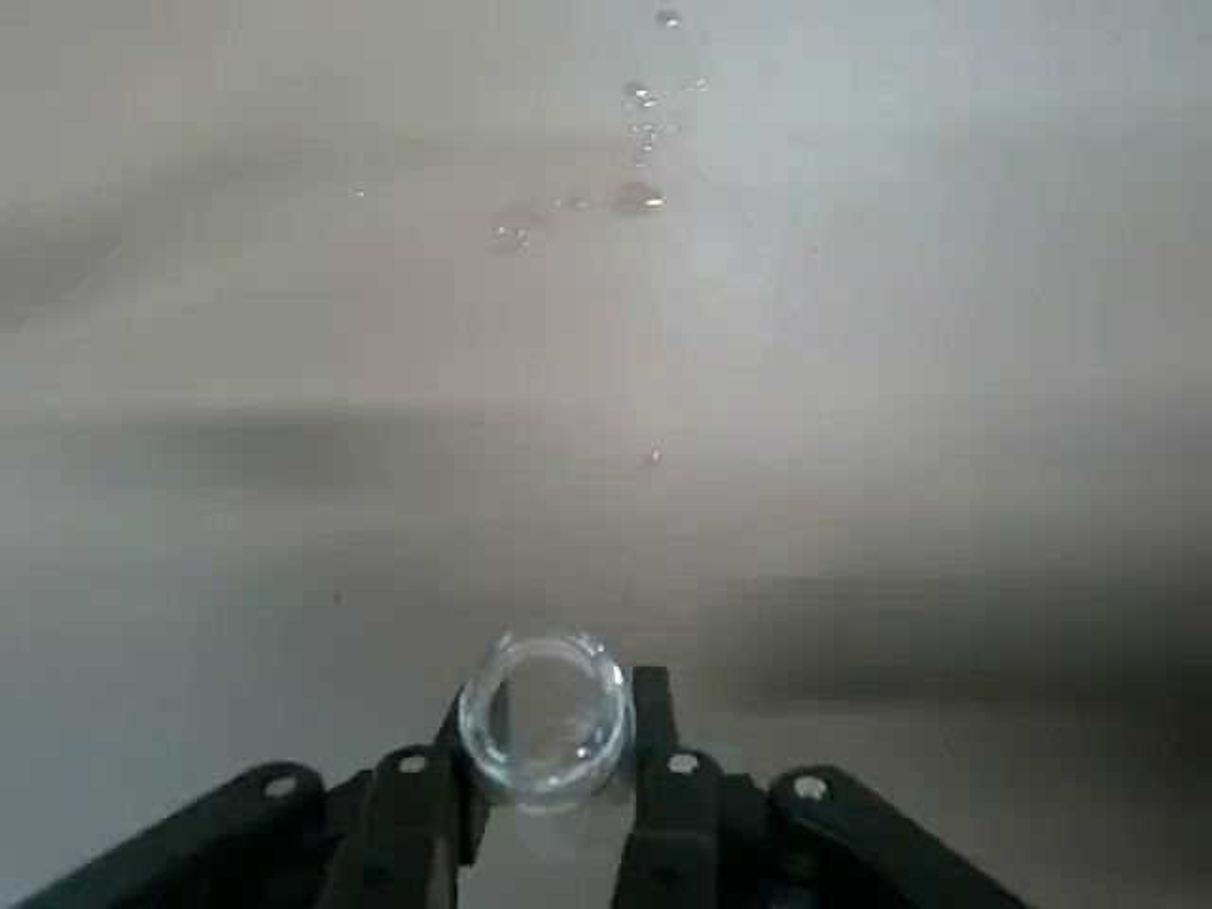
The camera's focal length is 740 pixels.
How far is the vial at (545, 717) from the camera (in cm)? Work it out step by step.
Physical span ≈ 3.0 cm
Opposite edges: (545, 635), (545, 811)
Apparent span = 811 − 635 = 176 px
Distance = focal length × physical span ÷ apparent span = 740 × 3.0 ÷ 176 = 12.6 cm
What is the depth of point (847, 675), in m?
0.251
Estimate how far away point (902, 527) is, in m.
0.273
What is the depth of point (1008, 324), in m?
0.309
